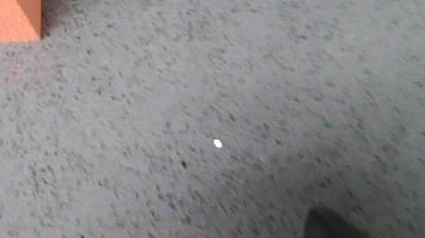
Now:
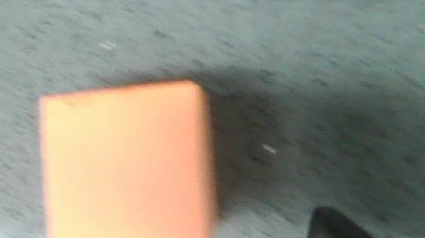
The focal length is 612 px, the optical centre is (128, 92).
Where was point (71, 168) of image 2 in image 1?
out of view
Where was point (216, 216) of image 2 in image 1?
out of view
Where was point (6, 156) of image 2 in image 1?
out of view
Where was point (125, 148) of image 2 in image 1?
out of view
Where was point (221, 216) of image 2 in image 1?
out of view
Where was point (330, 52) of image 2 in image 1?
out of view
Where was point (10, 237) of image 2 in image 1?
out of view
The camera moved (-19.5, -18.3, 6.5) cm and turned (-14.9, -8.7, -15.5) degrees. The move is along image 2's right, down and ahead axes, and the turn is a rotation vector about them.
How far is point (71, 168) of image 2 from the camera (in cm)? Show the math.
Match in image 1: out of view, so can't triangulate
Depth by eye: about 23.1 cm
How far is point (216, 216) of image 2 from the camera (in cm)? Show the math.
Match in image 1: out of view, so can't triangulate
Depth by eye: about 26.6 cm
